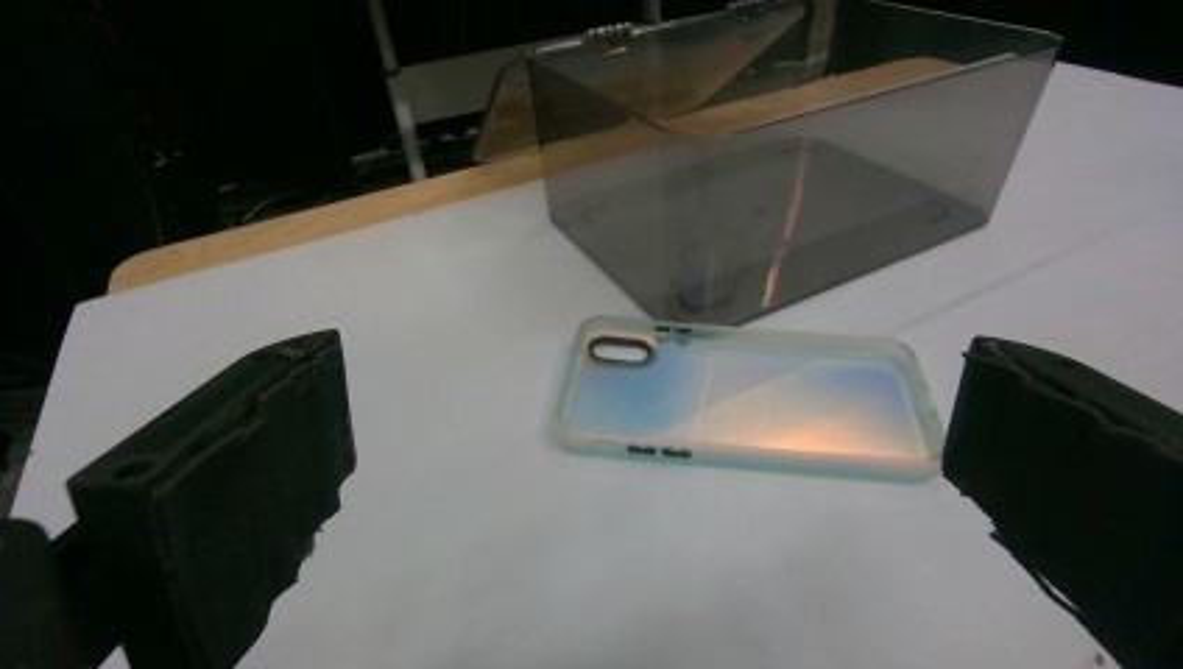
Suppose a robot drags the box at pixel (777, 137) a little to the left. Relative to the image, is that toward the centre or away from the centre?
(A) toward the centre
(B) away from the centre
(A)
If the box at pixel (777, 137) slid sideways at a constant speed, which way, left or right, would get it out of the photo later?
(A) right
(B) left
(B)
